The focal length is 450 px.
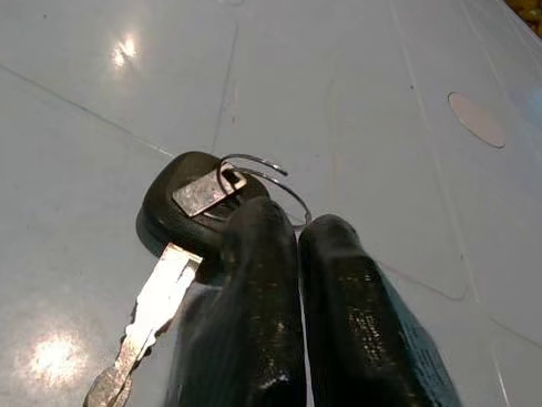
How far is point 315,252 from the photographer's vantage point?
0.282 feet

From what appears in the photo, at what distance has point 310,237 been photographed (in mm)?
96

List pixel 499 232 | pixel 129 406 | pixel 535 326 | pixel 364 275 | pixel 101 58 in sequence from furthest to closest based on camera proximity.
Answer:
pixel 499 232
pixel 535 326
pixel 101 58
pixel 129 406
pixel 364 275

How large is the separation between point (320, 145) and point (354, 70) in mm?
80

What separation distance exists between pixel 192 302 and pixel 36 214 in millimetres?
45

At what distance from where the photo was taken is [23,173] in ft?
0.382

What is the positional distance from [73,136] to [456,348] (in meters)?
0.143

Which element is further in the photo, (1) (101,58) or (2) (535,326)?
(2) (535,326)

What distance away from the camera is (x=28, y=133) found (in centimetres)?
12.4

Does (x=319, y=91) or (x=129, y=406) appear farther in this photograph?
(x=319, y=91)

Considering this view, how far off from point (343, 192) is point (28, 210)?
0.110 meters

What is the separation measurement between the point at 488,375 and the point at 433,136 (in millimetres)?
135

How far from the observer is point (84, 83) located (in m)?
0.145

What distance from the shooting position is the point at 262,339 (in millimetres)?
61

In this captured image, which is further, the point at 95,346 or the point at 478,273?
the point at 478,273

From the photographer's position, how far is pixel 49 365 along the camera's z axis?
0.305 feet

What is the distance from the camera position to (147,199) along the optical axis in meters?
0.123

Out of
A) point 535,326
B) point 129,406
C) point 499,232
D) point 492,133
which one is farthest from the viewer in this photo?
point 492,133

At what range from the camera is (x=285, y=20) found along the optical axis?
240mm

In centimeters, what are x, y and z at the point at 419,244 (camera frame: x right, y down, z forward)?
(6.0, 1.7, 18.0)

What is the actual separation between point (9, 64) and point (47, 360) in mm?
91

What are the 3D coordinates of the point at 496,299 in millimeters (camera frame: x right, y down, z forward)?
(94, 40, 183)

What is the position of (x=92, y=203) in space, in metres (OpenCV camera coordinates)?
(-0.048, 0.000, 0.121)
